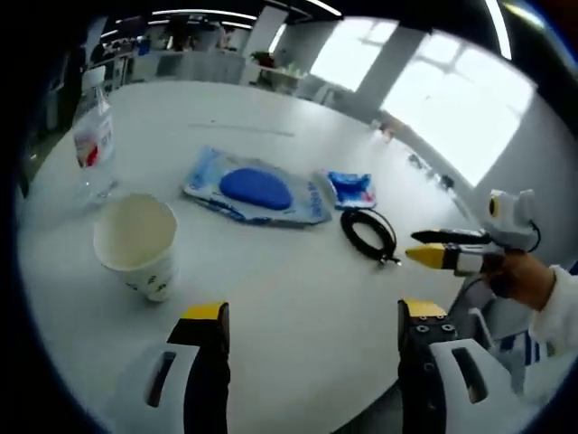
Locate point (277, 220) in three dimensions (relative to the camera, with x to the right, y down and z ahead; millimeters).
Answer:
(-39, -3, 250)

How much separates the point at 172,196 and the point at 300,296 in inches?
8.25

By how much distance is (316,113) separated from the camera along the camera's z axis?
32.82 inches

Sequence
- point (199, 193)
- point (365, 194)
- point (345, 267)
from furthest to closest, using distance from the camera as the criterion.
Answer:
point (365, 194) > point (345, 267) > point (199, 193)

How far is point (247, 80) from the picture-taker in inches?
89.95

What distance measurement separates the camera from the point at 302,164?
0.403 metres

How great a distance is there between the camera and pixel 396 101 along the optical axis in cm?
210.1

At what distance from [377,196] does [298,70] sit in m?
3.486

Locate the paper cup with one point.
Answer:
(138, 242)

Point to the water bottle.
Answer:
[93,134]

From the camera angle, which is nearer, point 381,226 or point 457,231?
point 457,231

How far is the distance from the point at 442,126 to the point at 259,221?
2.559 meters

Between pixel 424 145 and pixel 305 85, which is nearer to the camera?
pixel 424 145

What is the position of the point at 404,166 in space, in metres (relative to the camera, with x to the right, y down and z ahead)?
(0.488, -0.280, 0.854)

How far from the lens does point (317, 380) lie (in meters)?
0.141

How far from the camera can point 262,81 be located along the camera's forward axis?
3101 millimetres

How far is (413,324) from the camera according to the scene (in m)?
0.079

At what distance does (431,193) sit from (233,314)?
3.102 ft

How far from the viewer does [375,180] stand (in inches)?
20.56
